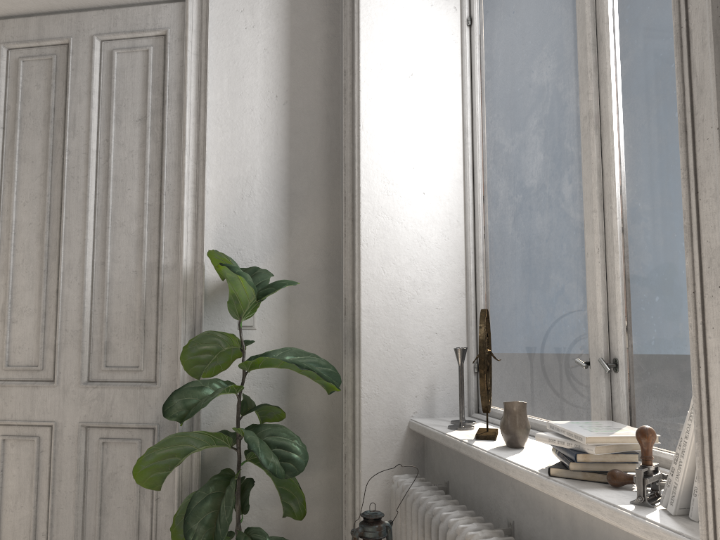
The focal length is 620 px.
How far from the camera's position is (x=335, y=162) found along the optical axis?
2.93 metres

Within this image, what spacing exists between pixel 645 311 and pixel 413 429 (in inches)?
45.2

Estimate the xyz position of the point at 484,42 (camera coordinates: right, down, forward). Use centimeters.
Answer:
(52, -98, 262)

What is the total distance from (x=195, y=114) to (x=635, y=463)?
2.25m

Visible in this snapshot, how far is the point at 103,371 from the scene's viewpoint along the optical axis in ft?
9.08

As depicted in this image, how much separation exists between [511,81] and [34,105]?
7.21 feet

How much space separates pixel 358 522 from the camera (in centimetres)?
245

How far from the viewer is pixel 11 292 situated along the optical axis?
9.46 ft

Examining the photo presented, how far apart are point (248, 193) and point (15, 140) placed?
116 cm

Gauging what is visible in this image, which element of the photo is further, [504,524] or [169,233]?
[169,233]

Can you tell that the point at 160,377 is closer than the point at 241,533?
No

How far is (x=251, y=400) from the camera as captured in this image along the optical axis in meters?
2.51

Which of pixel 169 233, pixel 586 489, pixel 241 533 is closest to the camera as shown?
pixel 586 489

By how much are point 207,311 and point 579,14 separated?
1838mm

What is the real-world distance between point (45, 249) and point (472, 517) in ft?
7.28

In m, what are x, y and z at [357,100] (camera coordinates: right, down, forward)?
(-0.01, -0.73, 2.61)

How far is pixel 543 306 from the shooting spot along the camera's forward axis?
2.11 meters

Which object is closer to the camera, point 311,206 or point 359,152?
point 359,152

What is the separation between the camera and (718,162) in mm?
682

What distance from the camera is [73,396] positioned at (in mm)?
2760

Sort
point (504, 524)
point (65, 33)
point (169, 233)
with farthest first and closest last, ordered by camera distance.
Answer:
point (65, 33) > point (169, 233) > point (504, 524)

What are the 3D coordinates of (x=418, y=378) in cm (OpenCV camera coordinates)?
(24, 42, 254)

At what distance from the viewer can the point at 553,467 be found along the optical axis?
1492 millimetres
